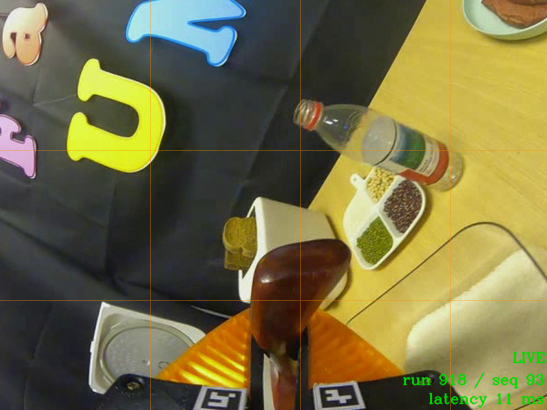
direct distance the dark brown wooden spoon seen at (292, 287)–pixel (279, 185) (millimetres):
751
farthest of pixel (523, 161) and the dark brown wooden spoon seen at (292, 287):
pixel (523, 161)
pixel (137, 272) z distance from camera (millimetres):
1030
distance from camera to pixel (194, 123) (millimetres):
723
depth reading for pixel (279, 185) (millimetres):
832
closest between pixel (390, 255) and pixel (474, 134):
pixel (474, 134)
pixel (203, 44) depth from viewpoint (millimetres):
594
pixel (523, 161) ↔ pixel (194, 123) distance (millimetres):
716
